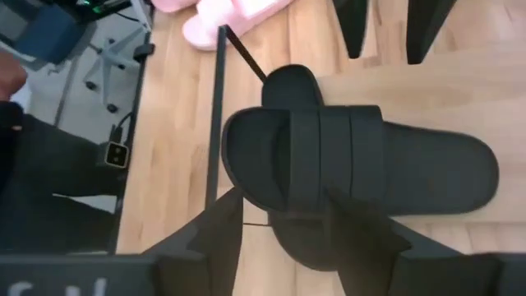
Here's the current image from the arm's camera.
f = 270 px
Operator: Please, the length of the strap at (x=304, y=187)? Report lengths in m. Answer in a sentence.
Robot: The longest measurement of the strap at (x=304, y=187) is around 0.09 m.
Operator: I'm about to grab the strap at (x=304, y=187). How wide is it? Report lengths in m. Tell me briefly.
Robot: The breadth of the strap at (x=304, y=187) is about 0.02 m.
Operator: Compare the strap at (x=304, y=187) with the pink slide at (x=240, y=13): which one is closer to the camera? Answer in a sentence.
Robot: In the comparison between the strap at (x=304, y=187) and the pink slide at (x=240, y=13), the closer to the camera is the strap.
